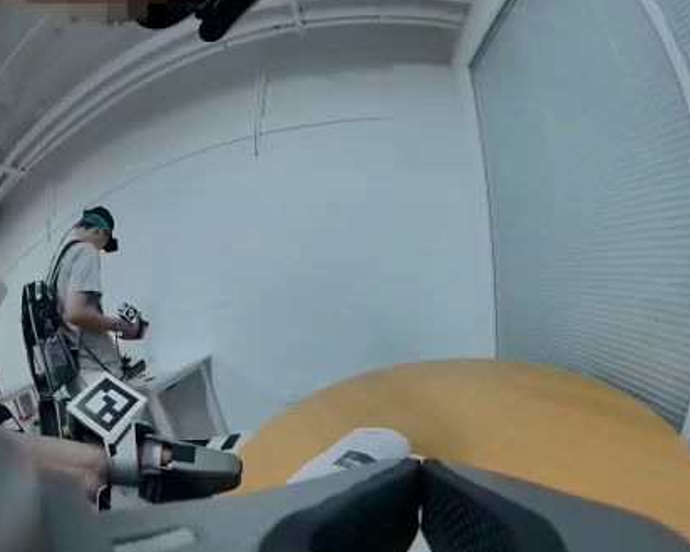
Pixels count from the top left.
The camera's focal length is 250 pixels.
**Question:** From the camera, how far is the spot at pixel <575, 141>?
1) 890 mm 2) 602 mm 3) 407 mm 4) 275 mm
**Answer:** 2) 602 mm

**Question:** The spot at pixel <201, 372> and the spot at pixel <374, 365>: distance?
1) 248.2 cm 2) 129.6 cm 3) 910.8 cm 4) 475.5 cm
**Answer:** 2) 129.6 cm

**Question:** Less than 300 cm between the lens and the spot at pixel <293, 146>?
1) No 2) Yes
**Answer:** 2) Yes

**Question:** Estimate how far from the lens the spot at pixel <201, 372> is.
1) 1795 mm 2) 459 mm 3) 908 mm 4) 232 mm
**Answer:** 1) 1795 mm

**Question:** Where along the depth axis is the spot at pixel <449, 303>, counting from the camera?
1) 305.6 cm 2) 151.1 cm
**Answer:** 2) 151.1 cm

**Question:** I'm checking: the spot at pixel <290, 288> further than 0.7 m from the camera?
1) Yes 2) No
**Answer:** 1) Yes

